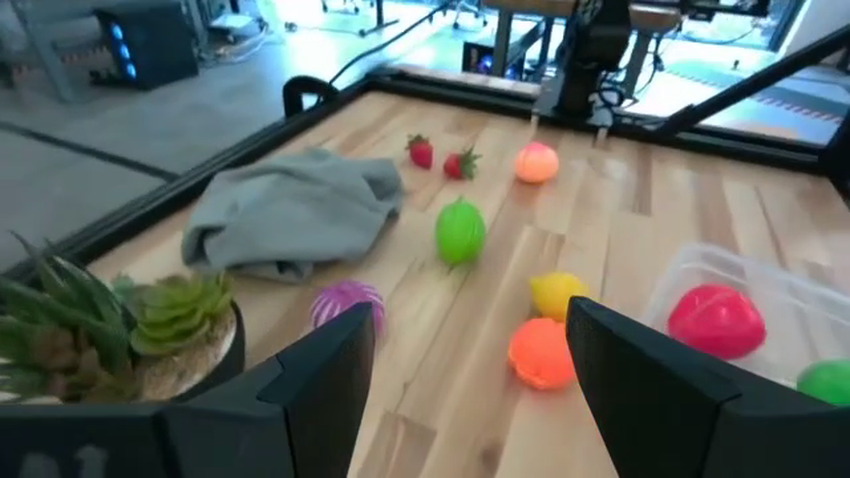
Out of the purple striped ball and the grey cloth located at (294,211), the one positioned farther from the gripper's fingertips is the grey cloth.
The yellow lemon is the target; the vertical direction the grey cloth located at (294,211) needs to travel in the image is down.
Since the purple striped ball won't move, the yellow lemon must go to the left in the image to meet it.
